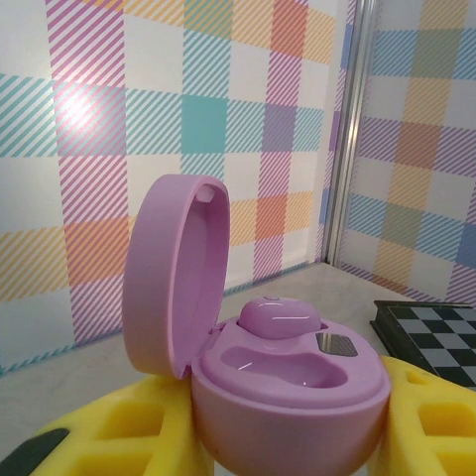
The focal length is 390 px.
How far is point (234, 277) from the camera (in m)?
0.77
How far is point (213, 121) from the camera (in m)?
0.63
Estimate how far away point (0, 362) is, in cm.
48.5
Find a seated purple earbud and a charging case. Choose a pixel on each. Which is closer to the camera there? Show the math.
Seated purple earbud: at (272, 317), depth ~ 8.5 cm
Charging case: at (290, 399), depth ~ 6.0 cm
Compare the depths: 6.0 < 8.5
Closer to the camera: charging case
